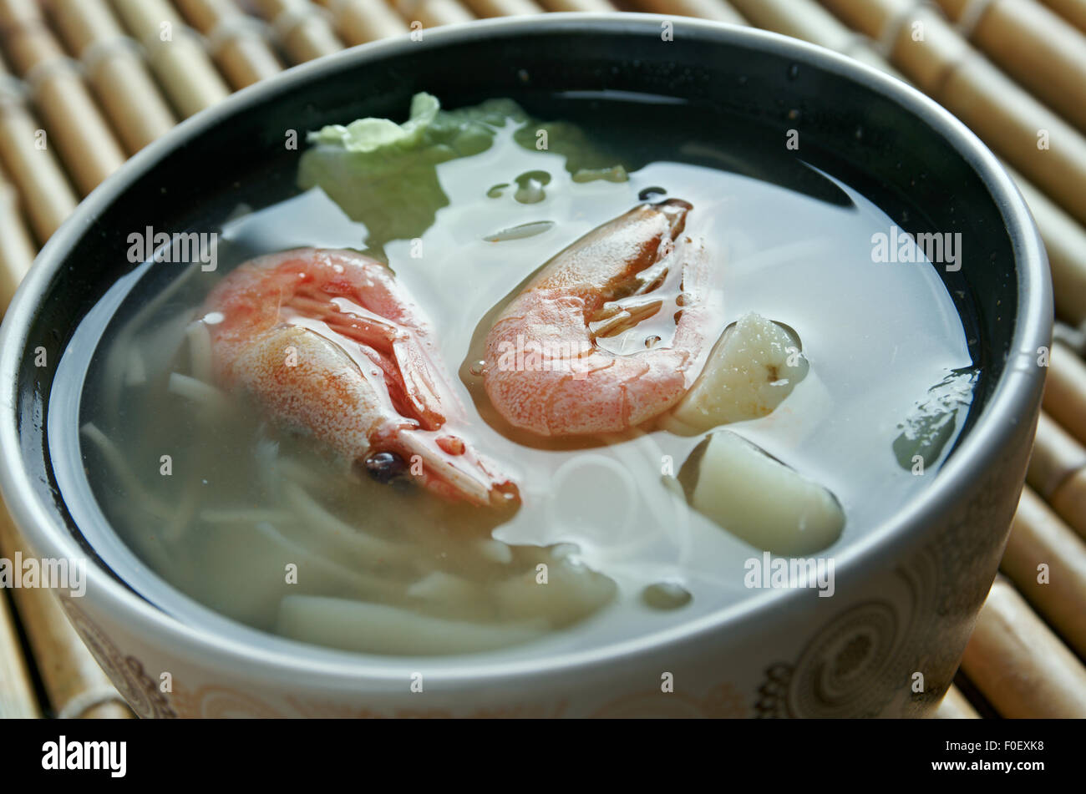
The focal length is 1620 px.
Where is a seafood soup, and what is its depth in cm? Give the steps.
Location: (510, 387)
Endpoints: (54, 433), (960, 336)
Span in pixels = √((960 − 54)² + (433 − 336)²) = 911 px
Actual span ≈ 11.0 cm
Distance from the camera = focal length × actual span / span in pixels = 1620 × 11.0 / 911 = 19.6 cm
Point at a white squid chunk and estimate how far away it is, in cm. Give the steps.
Location: (759, 498)
Endpoints: (690, 459), (835, 539)
Span in pixels = √((835 − 690)² + (539 − 459)²) = 166 px
Actual span ≈ 1.8 cm
Distance from the camera = focal length × actual span / span in pixels = 1620 × 1.8 / 166 = 17.6 cm
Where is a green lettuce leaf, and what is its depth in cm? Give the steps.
Location: (415, 152)
Endpoints: (297, 181), (585, 136)
Span in pixels = √((585 − 297)² + (181 − 136)²) = 291 px
Actual span ≈ 4.2 cm
Distance from the camera = focal length × actual span / span in pixels = 1620 × 4.2 / 291 = 23.4 cm
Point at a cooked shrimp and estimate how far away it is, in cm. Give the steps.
Location: (347, 368)
Endpoints: (231, 272), (510, 500)
Span in pixels = √((510 − 231)² + (500 − 272)²) = 360 px
Actual span ≈ 4.5 cm
Distance from the camera = focal length × actual span / span in pixels = 1620 × 4.5 / 360 = 20.2 cm
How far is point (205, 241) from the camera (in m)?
0.229
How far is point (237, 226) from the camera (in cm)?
23.1
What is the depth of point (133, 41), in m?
0.299
